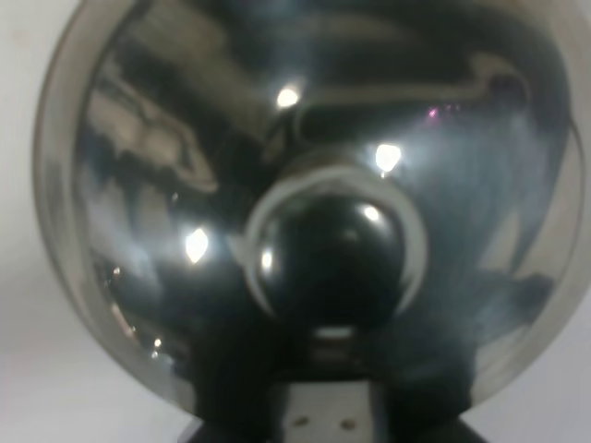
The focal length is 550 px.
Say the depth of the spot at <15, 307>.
20.0 cm

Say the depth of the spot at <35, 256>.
18.9 cm

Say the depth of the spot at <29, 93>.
15.4 cm

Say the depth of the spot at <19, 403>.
23.5 cm

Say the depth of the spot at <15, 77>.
14.9 cm

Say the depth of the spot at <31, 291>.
19.9 cm

